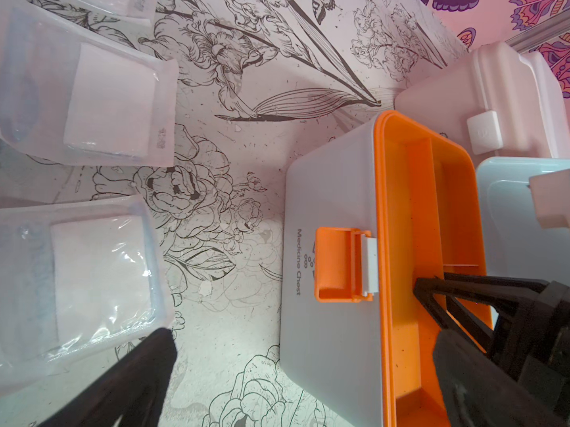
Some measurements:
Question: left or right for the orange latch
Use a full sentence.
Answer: Relative to the gripper, the orange latch is on the right.

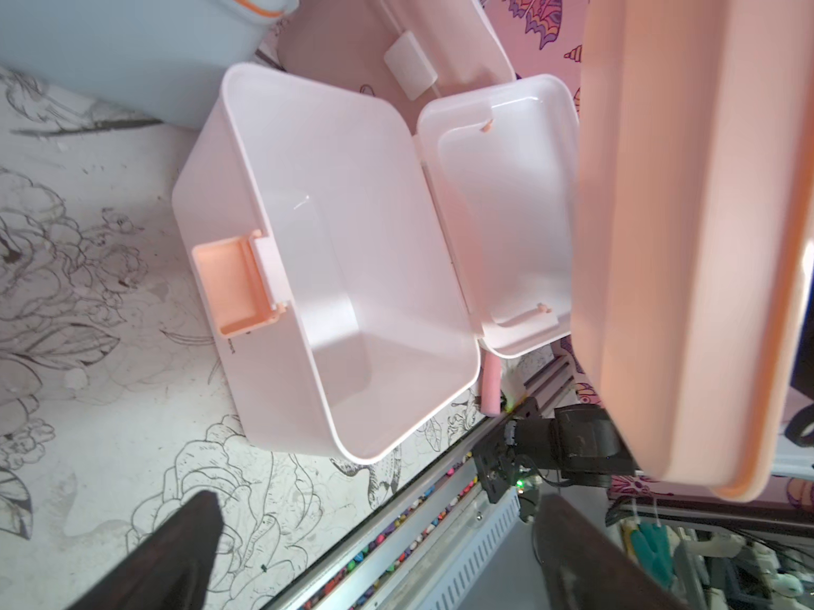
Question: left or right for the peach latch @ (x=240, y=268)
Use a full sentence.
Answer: Relative to the gripper, the peach latch @ (x=240, y=268) is on the left.

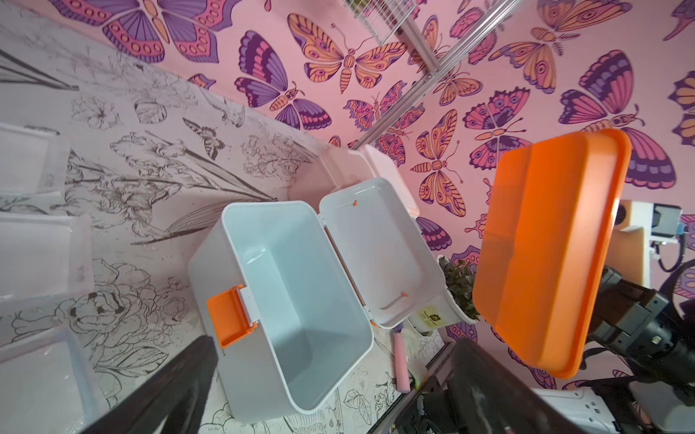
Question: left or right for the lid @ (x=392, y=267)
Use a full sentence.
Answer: Relative to the gripper, the lid @ (x=392, y=267) is on the right.

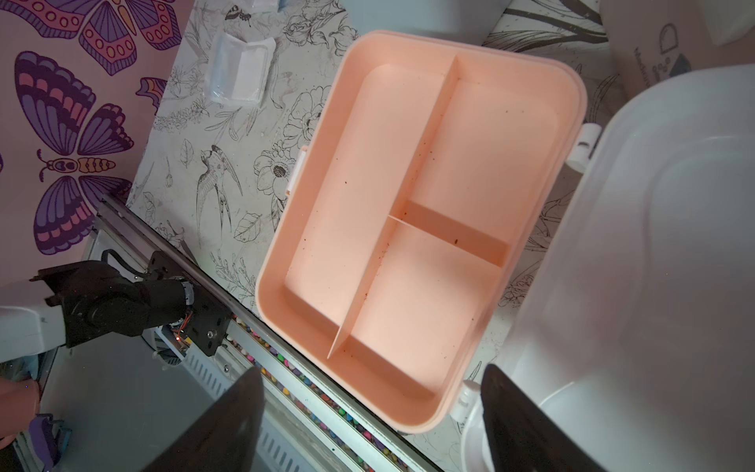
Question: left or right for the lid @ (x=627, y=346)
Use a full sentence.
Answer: Relative to the gripper, the lid @ (x=627, y=346) is on the right.

